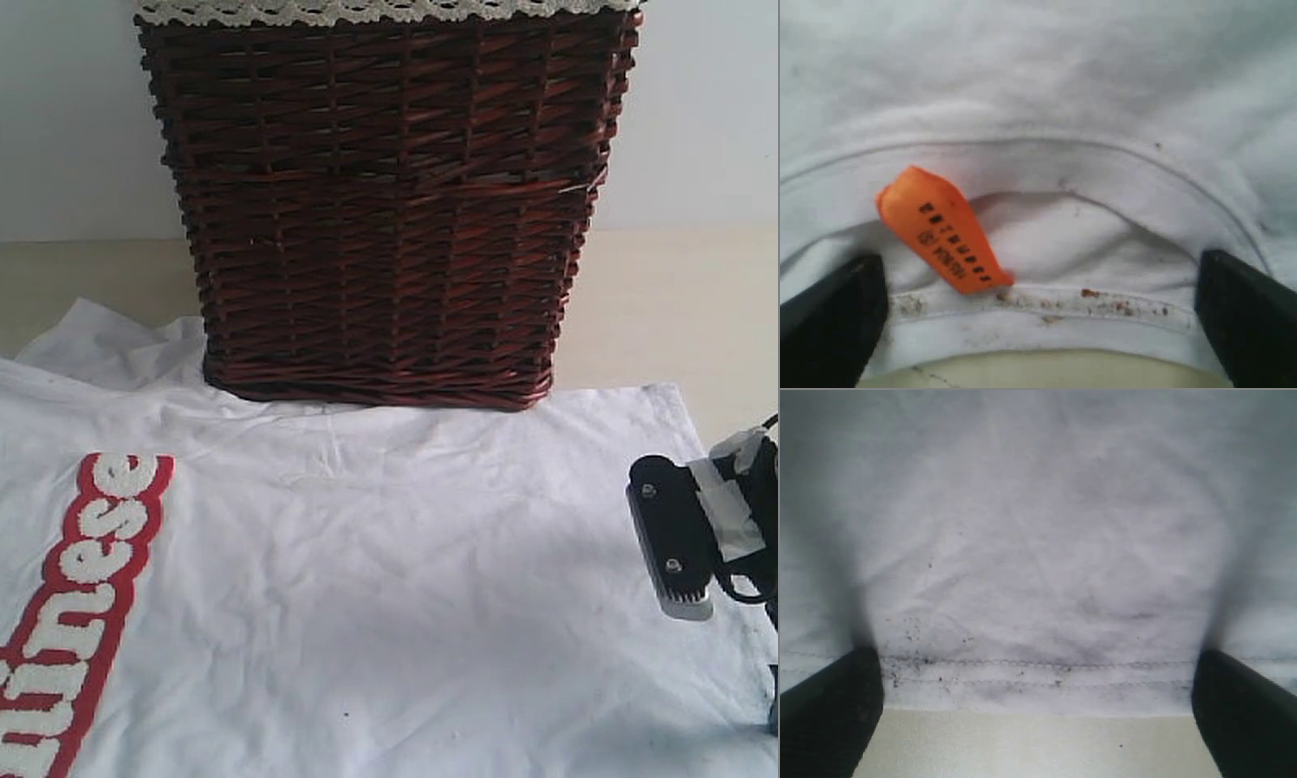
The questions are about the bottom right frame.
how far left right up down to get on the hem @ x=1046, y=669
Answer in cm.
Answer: right: 0.1 centimeters, up: 0.5 centimeters
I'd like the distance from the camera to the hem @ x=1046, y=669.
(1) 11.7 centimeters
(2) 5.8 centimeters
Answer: (1) 11.7 centimeters
